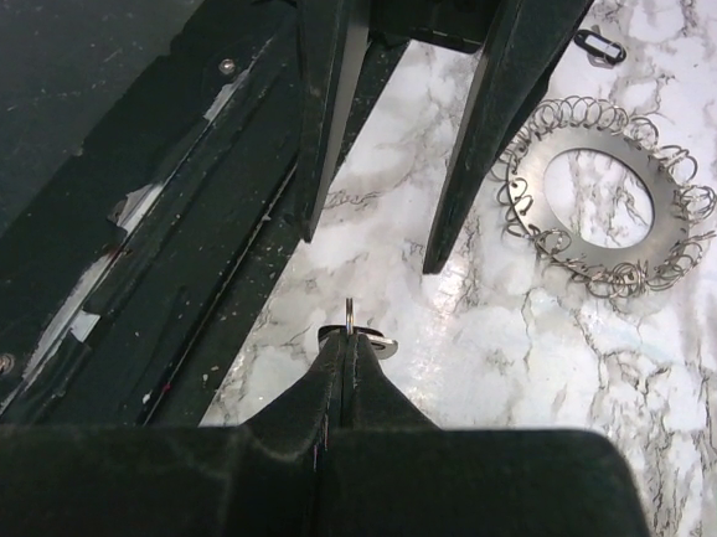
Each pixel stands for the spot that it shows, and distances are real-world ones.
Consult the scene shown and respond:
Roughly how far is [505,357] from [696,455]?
127 millimetres

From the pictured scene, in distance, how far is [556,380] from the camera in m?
0.288

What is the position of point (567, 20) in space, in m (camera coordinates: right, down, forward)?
(0.044, -0.053, 0.103)

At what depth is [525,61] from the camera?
4.20 inches

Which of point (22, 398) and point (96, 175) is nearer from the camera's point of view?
point (22, 398)

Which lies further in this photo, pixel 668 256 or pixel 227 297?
pixel 668 256

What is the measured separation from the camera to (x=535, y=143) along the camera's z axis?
367mm

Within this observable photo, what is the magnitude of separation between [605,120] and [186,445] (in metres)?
0.433

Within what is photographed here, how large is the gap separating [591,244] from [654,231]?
0.180ft

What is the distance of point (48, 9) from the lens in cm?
36.2

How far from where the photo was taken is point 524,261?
0.322 m

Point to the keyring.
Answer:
(608,212)

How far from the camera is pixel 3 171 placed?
301mm

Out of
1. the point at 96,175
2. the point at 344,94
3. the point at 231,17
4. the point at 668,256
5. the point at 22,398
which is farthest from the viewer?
the point at 231,17

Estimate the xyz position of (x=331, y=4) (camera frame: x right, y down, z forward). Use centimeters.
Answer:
(-0.6, -5.9, 10.9)

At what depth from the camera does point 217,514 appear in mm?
34

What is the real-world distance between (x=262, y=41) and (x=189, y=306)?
0.216 m

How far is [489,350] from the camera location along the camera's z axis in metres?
0.292
